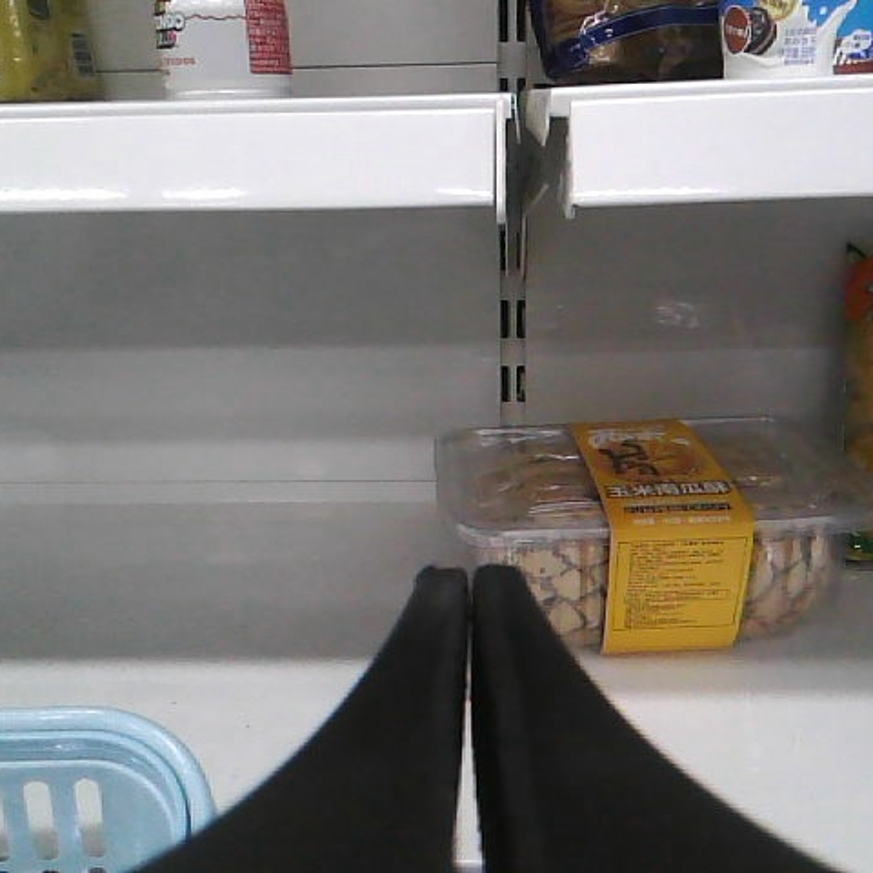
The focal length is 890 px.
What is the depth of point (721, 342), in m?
0.637
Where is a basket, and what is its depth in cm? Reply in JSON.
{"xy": [48, 755], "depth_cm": 30.8}
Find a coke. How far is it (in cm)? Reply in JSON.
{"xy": [224, 48], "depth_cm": 34.4}
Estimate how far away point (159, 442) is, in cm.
69.2
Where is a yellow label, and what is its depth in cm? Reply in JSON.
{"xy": [666, 528], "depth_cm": 45.1}
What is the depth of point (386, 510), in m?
0.685
